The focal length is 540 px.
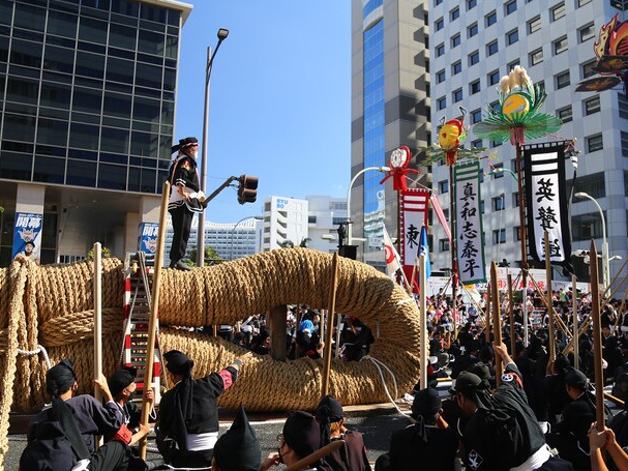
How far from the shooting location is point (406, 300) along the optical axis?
7380 mm

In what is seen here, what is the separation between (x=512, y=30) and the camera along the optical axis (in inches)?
1918

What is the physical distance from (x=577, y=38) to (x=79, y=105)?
36857 millimetres

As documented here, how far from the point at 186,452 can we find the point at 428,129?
63.4 meters

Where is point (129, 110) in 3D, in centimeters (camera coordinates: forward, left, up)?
(3492, 1169, 795)

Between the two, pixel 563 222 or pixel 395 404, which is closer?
pixel 395 404

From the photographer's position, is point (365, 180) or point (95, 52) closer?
point (95, 52)

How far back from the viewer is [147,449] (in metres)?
5.90

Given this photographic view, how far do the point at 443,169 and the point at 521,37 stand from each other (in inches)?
533

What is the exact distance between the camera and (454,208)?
17.8 meters

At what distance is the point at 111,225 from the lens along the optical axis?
42745 millimetres

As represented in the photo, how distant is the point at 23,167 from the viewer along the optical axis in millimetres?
32489

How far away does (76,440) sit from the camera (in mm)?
3448

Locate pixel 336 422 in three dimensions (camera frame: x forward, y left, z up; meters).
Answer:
(3.89, -0.17, -1.36)

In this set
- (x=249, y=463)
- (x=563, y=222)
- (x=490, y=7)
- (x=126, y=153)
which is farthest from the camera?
(x=490, y=7)

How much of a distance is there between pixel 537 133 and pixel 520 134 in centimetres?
99

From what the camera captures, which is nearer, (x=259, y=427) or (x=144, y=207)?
(x=259, y=427)

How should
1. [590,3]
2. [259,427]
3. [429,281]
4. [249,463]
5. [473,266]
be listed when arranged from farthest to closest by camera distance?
[590,3] > [429,281] > [473,266] > [259,427] > [249,463]

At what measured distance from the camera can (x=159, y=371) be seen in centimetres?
609

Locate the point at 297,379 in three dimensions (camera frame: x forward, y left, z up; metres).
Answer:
(6.82, 0.21, -1.83)

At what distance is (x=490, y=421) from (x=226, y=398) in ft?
12.2

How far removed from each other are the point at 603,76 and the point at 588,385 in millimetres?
10047

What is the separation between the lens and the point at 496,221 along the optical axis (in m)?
47.1
